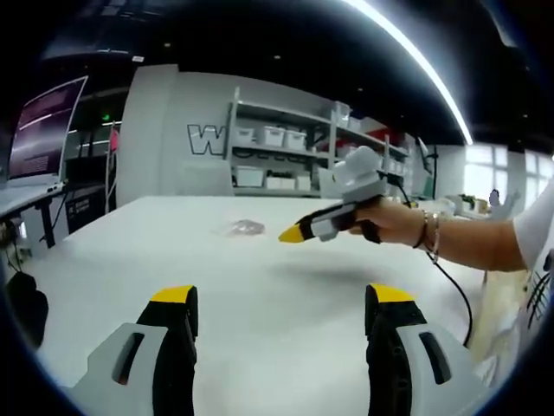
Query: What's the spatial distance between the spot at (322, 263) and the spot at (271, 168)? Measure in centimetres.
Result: 296.2
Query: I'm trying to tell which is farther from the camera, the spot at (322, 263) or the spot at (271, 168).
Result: spot at (271, 168)
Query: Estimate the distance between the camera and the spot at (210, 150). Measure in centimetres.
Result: 263.2
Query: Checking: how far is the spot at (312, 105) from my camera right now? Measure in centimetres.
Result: 323.6
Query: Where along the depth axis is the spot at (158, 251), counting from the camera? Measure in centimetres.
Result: 29.0
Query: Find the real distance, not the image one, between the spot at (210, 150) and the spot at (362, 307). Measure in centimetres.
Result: 290.0
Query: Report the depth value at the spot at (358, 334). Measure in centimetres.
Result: 14.7
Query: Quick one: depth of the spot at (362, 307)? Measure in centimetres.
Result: 19.4
